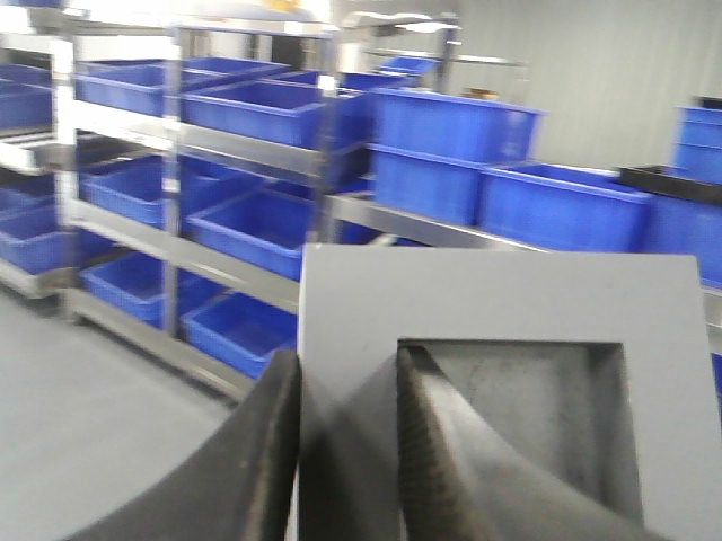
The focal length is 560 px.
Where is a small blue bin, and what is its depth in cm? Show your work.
Position in the image: (555, 207)
Edges: (482, 194), (645, 223)
Apparent span = √((645 − 482)² + (223 − 194)²) = 166 px
Actual span ≈ 36.9 cm
Depth = focal length × actual span / apparent span = 560 × 36.9 / 166 = 124.5 cm
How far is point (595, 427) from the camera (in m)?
0.134
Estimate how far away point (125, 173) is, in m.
2.378
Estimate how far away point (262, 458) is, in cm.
7.6
